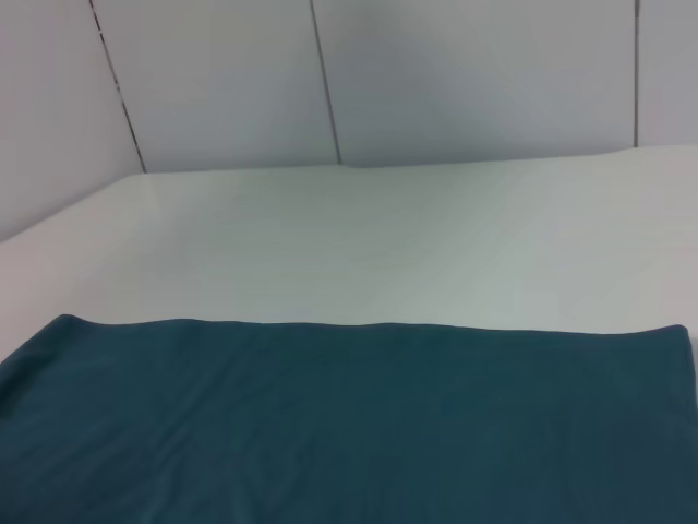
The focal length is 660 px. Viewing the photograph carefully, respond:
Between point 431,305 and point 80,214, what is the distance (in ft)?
2.036

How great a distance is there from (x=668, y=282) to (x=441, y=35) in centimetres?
45.3

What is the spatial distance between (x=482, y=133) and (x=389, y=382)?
1.629 feet

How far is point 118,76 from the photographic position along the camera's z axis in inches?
41.46

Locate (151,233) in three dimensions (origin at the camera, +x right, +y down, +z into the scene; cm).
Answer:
(-25.5, -4.0, 82.9)

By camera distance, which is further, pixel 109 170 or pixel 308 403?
pixel 109 170

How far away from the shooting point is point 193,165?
1.072 metres

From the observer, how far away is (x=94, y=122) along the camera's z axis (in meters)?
1.034

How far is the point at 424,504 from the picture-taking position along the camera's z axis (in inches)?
13.79

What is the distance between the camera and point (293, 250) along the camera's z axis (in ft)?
2.291

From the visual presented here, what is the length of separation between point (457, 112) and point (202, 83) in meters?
0.394

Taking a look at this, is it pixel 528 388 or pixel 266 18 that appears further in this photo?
pixel 266 18

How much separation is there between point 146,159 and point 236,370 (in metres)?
0.704

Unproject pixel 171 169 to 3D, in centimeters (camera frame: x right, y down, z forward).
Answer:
(-30.3, -15.7, 109.4)

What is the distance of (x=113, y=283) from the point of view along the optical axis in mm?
701

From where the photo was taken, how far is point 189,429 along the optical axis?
17.53 inches

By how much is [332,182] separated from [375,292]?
0.344 meters

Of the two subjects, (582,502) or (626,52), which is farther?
(626,52)

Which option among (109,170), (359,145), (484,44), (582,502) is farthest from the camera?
(109,170)

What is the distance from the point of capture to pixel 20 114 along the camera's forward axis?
91.6 cm

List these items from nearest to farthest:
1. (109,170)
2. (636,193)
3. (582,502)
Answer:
1. (582,502)
2. (636,193)
3. (109,170)

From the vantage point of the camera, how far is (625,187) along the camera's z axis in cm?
70.3

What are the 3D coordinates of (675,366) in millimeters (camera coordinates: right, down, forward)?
(201, 63, 418)
